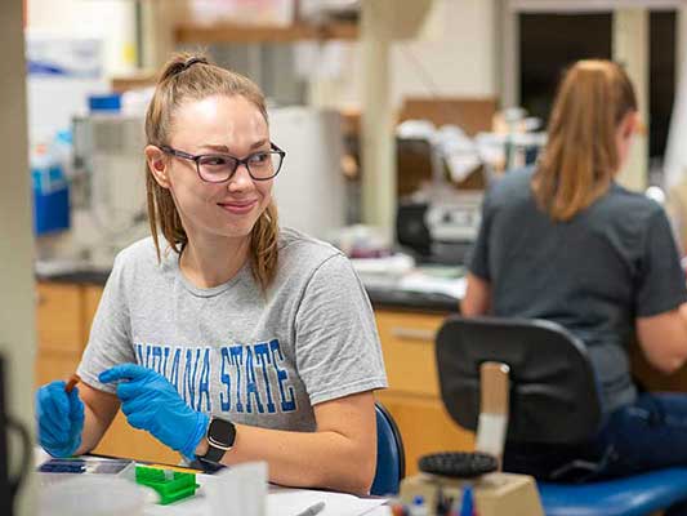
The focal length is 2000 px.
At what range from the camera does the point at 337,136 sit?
598cm

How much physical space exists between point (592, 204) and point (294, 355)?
160 centimetres

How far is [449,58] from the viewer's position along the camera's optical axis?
9668 millimetres

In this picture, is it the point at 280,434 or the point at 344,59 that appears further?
the point at 344,59

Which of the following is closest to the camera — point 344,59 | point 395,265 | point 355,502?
point 355,502

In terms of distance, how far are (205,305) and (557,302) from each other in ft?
5.36

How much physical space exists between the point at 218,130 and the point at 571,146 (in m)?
1.74

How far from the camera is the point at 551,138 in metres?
4.55

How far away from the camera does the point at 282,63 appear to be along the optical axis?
10516 millimetres

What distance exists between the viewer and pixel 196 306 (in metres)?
3.00

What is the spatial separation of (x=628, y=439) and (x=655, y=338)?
0.23 meters

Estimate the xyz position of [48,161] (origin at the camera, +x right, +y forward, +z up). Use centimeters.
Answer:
(-91, 616, 30)

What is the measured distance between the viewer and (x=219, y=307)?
117 inches

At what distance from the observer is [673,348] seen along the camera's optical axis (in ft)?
14.6

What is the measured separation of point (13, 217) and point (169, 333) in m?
1.28

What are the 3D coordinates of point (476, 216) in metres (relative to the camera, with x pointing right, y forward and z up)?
(0.40, 5.97, 0.12)

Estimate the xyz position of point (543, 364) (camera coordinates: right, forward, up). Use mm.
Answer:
(411, 4113, -219)

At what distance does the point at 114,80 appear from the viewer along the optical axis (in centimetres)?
675

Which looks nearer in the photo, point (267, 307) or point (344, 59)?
point (267, 307)

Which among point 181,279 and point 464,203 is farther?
point 464,203

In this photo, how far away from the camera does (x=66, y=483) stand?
2315 mm

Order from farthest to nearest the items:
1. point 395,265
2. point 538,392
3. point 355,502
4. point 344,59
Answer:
point 344,59, point 395,265, point 538,392, point 355,502

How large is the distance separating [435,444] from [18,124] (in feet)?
11.7
